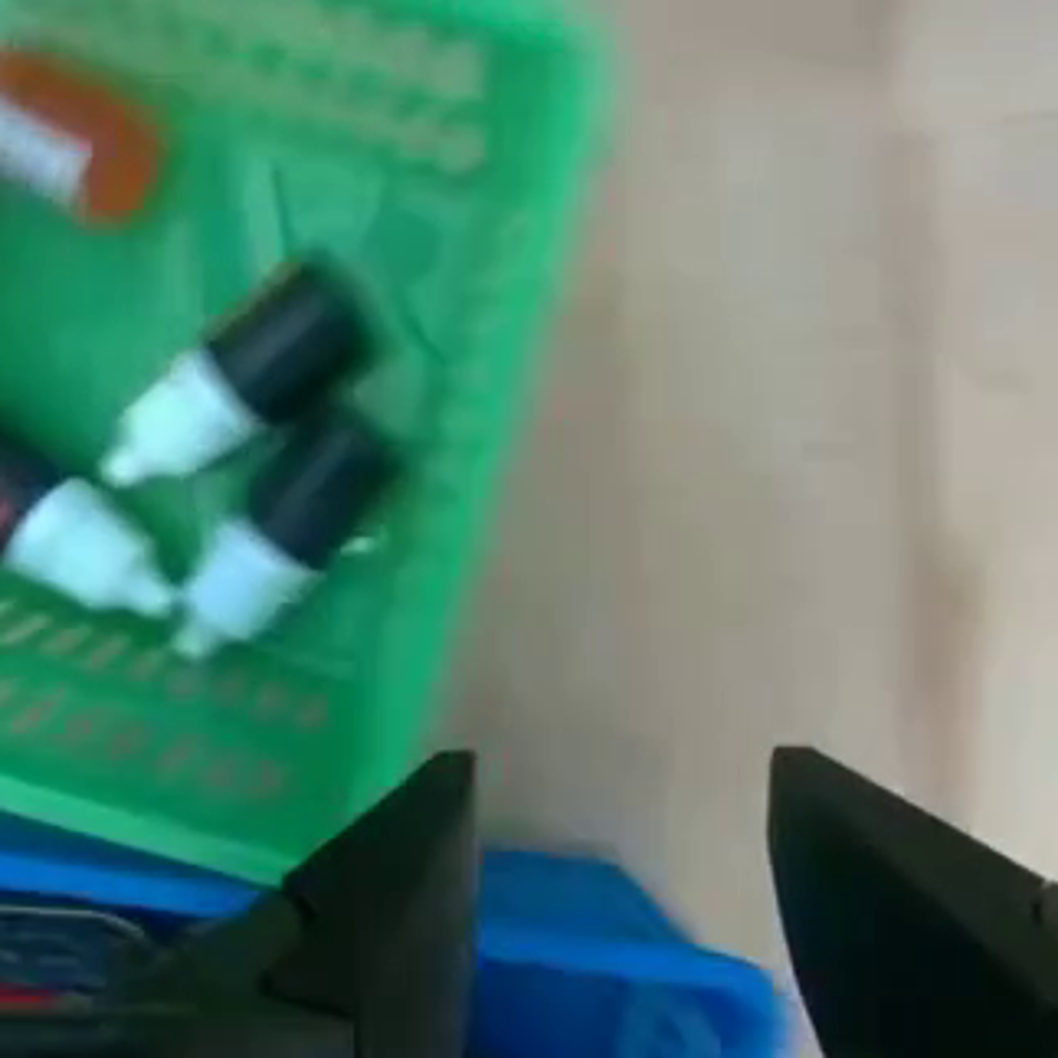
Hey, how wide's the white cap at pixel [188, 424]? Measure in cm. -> Probably around 1.4 cm.
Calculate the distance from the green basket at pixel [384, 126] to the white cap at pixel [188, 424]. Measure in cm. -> Around 5.6 cm.
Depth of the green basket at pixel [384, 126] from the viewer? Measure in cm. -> Depth: 16.7 cm.
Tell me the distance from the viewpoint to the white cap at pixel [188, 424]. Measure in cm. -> Estimated at 16.4 cm.
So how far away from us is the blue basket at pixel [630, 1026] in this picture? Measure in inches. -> I'd say 7.4 in.
